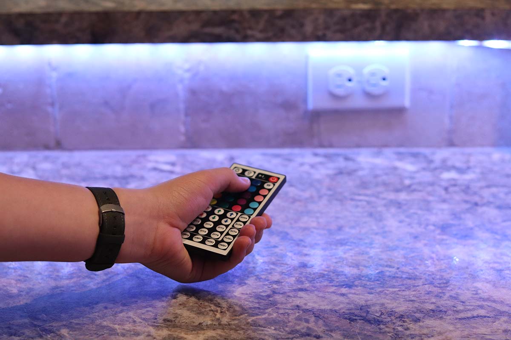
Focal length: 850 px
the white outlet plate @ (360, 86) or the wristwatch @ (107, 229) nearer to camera The wristwatch
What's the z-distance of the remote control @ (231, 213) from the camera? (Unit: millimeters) 705 mm
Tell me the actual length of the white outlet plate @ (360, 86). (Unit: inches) 5.2 in
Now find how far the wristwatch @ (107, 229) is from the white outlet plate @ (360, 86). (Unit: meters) 0.555 m
